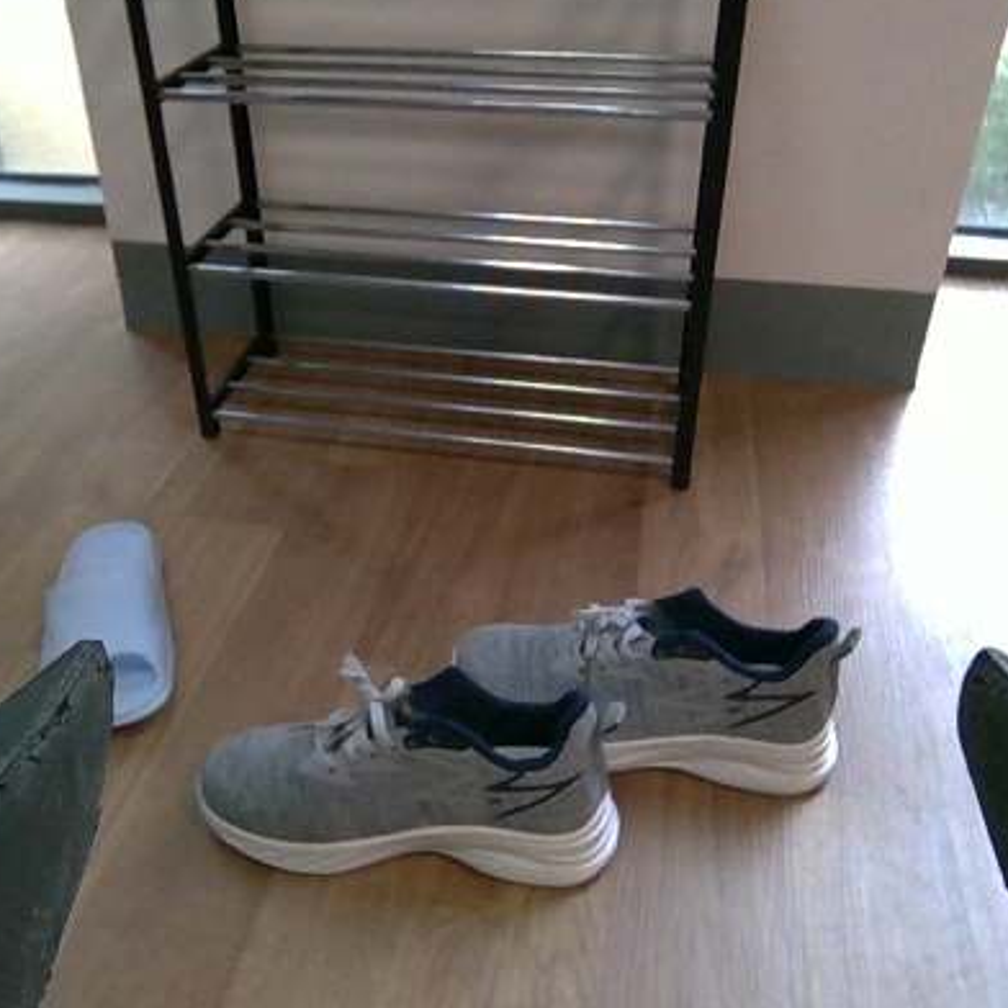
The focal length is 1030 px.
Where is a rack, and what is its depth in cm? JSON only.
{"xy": [279, 261], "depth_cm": 121.2}
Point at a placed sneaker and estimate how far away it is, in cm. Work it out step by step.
Location: (729, 703)
Endpoints: (457, 651), (834, 706)
Span in pixels = sqrt((834 - 457)^2 + (706 - 651)^2) = 381 px
True span ≈ 26.1 cm
Distance = focal length * true span / span in pixels = 1030 * 26.1 / 381 = 70.6 cm
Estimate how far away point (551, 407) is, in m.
1.12
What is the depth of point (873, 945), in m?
0.61
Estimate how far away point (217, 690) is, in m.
0.77
